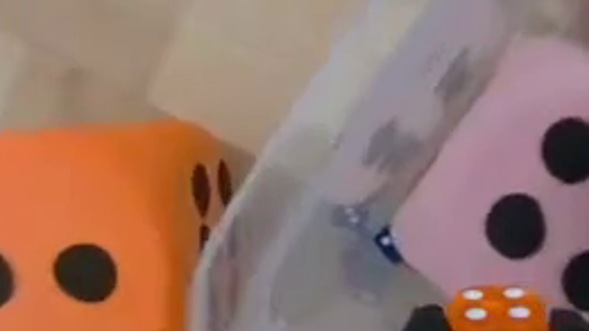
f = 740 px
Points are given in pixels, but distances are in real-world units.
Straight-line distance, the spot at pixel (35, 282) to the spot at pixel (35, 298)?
0.4 cm
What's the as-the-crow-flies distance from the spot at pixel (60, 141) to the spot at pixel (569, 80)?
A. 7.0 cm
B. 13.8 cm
B
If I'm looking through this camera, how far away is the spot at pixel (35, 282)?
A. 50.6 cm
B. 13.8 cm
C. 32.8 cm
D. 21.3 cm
D
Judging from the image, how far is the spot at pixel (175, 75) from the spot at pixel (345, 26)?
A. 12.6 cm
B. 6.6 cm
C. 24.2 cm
B
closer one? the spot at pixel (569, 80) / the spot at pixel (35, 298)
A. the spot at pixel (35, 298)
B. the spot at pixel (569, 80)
B
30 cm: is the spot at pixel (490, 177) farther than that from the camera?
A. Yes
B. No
B
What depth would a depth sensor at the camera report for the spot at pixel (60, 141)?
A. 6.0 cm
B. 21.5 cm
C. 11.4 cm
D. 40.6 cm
B
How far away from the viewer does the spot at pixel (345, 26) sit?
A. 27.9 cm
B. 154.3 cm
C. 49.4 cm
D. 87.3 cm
A
